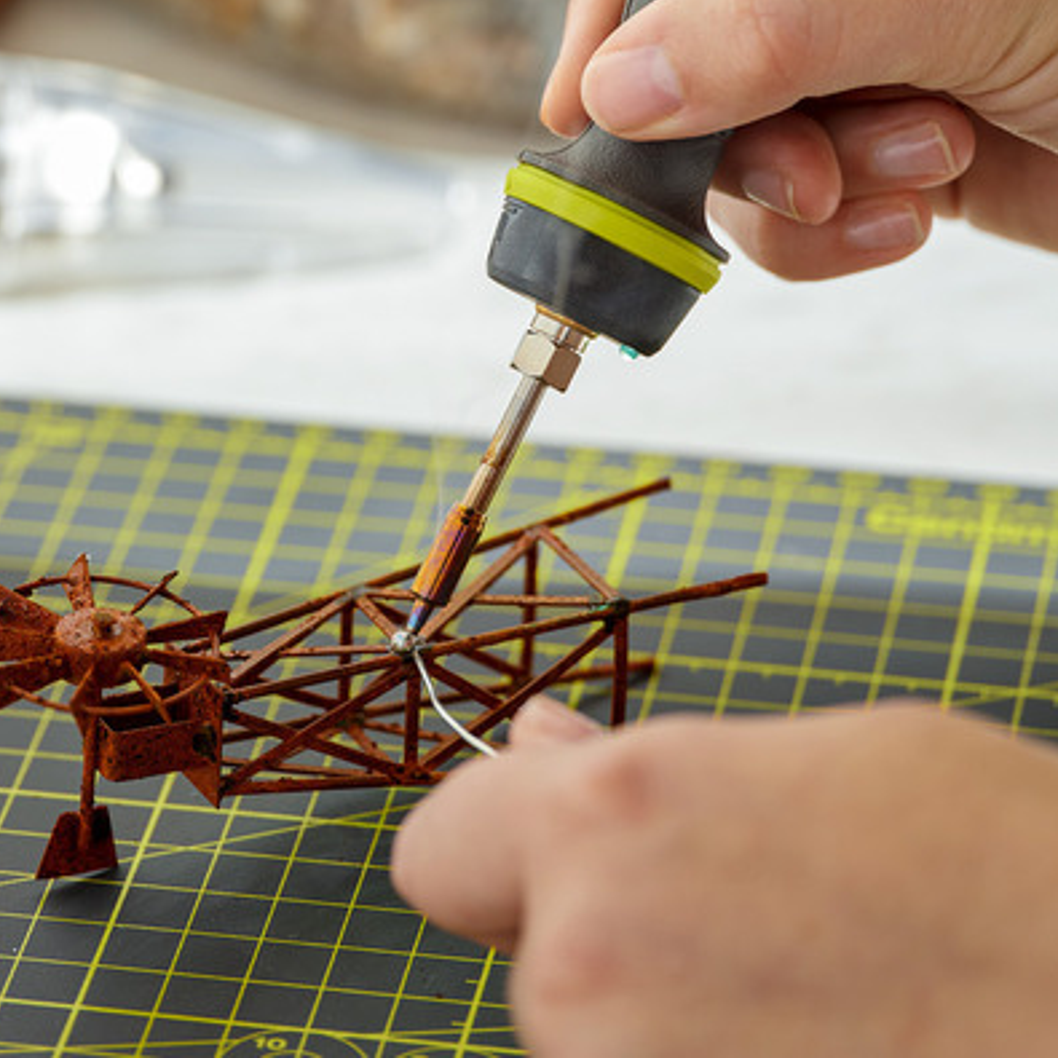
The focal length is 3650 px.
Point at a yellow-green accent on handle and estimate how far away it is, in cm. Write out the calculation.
Pixel: (614, 226)
Opposite edges: (510, 175), (719, 277)
Apparent size = sqrt((719 - 510)^2 + (277 - 175)^2) = 233 px
True size ≈ 3.2 cm
Distance = focal length * true size / apparent size = 3650 * 3.2 / 233 = 50.1 cm
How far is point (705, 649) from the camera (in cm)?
58.2
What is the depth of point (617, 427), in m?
0.66
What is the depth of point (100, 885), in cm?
52.8
